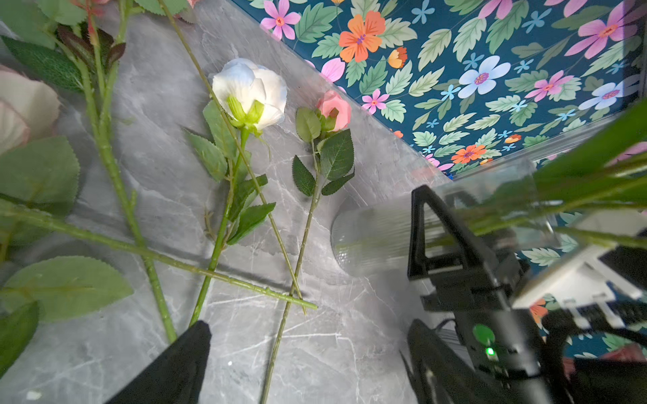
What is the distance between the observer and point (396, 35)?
14.59 inches

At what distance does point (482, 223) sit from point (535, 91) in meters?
0.516

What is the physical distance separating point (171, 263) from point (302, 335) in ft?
0.472

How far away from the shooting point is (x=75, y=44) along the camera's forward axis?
0.159m

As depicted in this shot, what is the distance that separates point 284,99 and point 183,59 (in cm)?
11.2

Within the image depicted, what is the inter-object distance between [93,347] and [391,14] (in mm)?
483

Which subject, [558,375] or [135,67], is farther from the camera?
[135,67]

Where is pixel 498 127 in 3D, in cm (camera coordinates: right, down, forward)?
(46.1, -17.6, 55.9)

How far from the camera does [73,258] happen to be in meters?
0.134

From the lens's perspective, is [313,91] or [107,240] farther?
[313,91]

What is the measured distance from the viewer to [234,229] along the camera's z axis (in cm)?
20.3

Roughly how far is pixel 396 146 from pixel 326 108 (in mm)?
251

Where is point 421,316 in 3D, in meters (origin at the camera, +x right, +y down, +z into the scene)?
(0.188, 0.184, 0.389)

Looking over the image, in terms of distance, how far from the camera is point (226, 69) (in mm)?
210

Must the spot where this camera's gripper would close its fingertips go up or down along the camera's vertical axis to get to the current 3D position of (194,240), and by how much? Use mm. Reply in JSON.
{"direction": "up", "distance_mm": 21}

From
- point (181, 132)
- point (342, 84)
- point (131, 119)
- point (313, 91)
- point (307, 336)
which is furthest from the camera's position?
point (342, 84)

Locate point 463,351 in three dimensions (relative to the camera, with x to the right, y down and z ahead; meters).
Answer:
(0.185, 0.170, 0.276)

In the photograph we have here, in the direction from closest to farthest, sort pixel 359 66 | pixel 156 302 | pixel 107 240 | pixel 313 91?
pixel 107 240 → pixel 156 302 → pixel 313 91 → pixel 359 66

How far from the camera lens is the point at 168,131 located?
20.5 centimetres

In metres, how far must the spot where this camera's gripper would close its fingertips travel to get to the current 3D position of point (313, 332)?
0.166

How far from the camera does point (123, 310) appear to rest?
15.2cm

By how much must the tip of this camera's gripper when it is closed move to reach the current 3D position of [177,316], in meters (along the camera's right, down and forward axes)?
(-0.102, 0.029, 0.075)

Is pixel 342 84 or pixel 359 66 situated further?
pixel 342 84

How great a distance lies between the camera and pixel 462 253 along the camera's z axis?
16.2 cm

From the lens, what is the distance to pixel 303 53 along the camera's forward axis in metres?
0.393

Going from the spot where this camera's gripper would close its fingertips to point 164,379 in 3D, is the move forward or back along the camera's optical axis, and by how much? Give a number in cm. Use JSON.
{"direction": "back", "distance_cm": 2.9}

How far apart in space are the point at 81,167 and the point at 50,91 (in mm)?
46
